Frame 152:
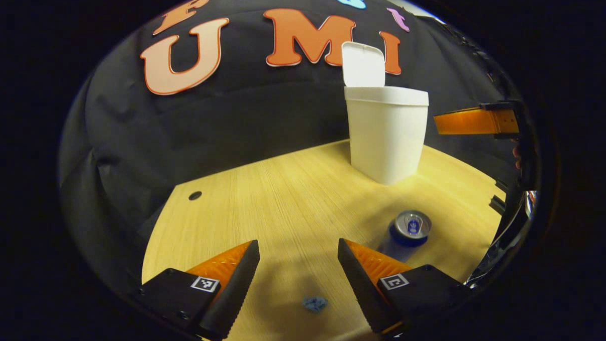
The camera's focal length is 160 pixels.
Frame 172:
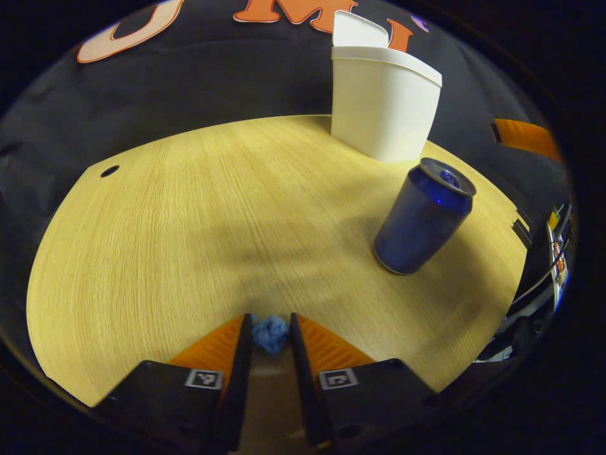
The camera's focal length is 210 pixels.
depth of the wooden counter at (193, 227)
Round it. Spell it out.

eight inches

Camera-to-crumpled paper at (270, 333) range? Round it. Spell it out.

five inches

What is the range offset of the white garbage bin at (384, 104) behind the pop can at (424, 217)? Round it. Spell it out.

five inches

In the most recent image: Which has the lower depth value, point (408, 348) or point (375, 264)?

point (408, 348)

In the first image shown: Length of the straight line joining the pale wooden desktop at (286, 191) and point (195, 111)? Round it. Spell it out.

seventeen inches

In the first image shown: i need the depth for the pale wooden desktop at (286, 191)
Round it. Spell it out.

sixteen inches

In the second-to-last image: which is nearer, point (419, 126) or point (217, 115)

point (419, 126)

